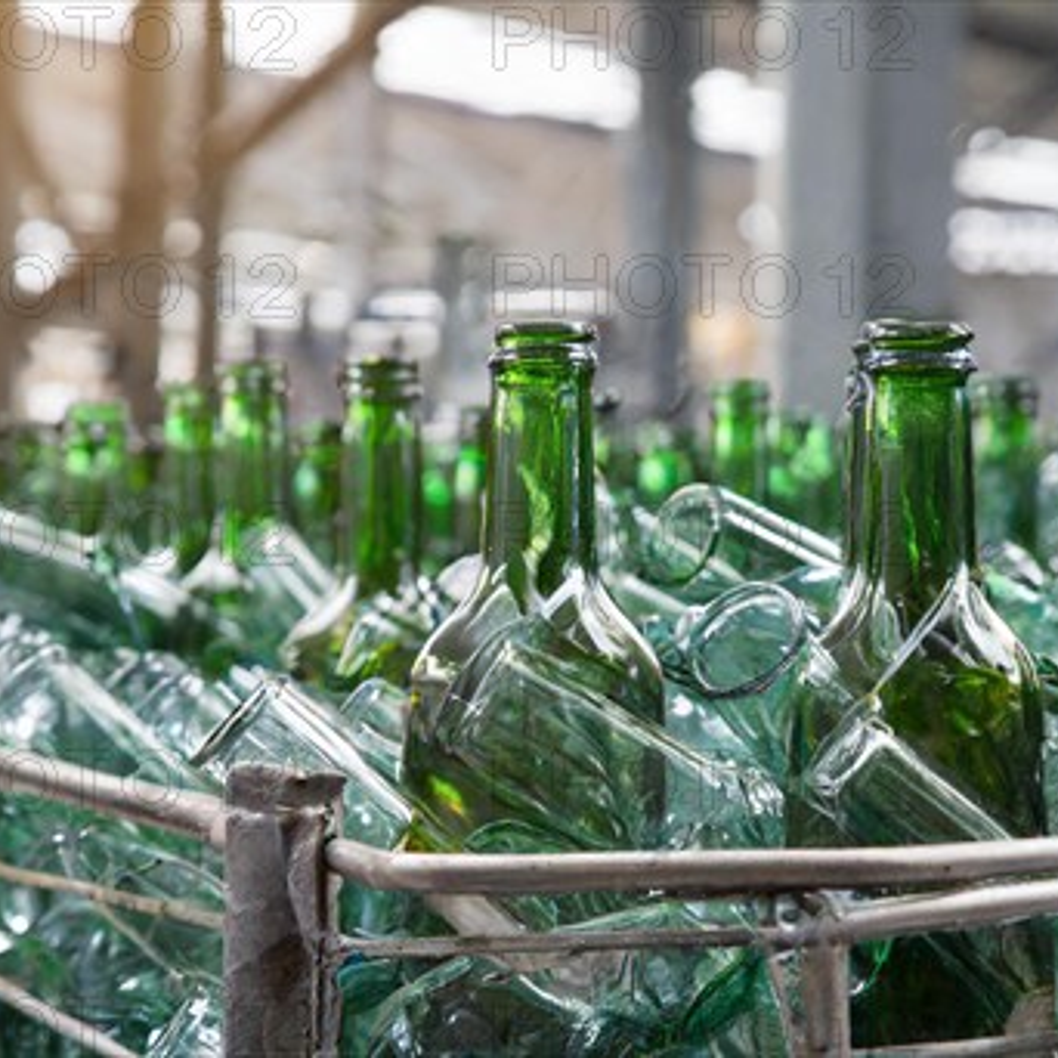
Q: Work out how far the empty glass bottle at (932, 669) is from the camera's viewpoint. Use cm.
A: About 103 centimetres from the camera.
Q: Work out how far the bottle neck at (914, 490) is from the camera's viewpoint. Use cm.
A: About 104 centimetres from the camera.
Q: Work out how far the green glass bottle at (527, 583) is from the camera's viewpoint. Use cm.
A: About 107 centimetres from the camera.
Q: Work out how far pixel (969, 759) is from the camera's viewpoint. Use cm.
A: About 103 centimetres from the camera.
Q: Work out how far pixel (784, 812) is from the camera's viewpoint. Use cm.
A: About 103 centimetres from the camera.
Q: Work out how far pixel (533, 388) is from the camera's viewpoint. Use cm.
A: About 106 centimetres from the camera.
